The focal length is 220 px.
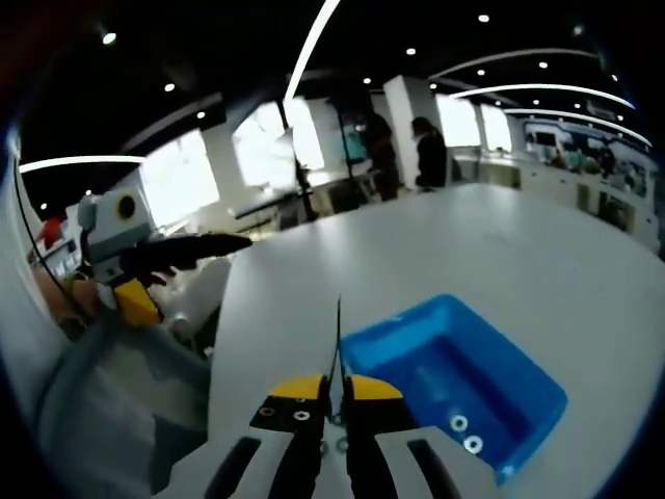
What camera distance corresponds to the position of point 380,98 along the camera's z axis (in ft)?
10.822

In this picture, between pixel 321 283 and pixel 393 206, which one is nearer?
pixel 321 283

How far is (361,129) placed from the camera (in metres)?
1.657

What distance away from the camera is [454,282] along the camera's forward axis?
0.987 feet

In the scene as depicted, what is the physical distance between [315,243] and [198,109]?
3.749 m

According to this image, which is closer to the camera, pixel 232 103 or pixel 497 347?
pixel 497 347

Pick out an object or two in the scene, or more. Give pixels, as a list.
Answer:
- tweezers (338,333)

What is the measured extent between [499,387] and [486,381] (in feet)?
0.052

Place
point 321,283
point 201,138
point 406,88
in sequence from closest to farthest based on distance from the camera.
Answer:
point 321,283, point 406,88, point 201,138

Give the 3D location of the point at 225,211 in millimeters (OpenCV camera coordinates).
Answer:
(-1959, -994, 3531)

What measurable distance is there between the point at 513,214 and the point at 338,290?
57.0 centimetres

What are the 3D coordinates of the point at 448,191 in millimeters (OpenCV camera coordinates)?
(481, -318, 807)

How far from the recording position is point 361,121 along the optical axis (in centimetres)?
150.1

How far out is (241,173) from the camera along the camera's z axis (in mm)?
3351

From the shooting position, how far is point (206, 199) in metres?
3.318

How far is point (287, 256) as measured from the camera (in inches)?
20.85

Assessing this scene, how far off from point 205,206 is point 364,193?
9.483 ft

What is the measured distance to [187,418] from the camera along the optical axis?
0.544ft
